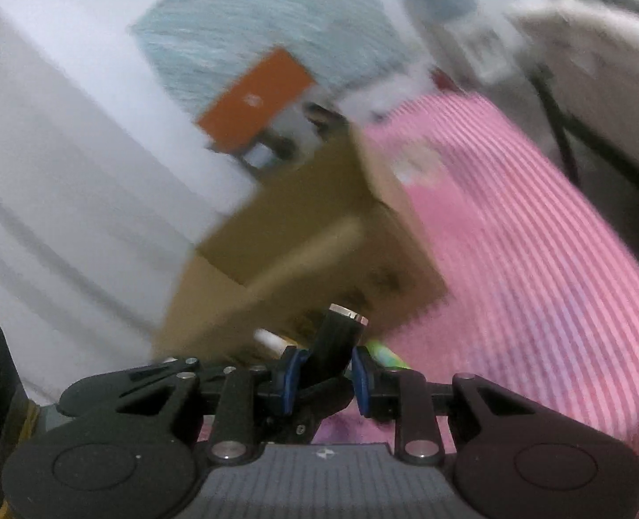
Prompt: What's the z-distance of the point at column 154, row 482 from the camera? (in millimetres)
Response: 42 millimetres.

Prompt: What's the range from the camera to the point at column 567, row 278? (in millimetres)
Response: 191 millimetres.

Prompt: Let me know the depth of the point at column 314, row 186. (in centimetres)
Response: 41.8 centimetres.

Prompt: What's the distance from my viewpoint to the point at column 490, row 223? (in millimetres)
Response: 273 millimetres.

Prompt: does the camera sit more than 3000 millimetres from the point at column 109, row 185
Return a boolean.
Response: False

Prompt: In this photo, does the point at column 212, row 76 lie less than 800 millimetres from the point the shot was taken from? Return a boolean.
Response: False

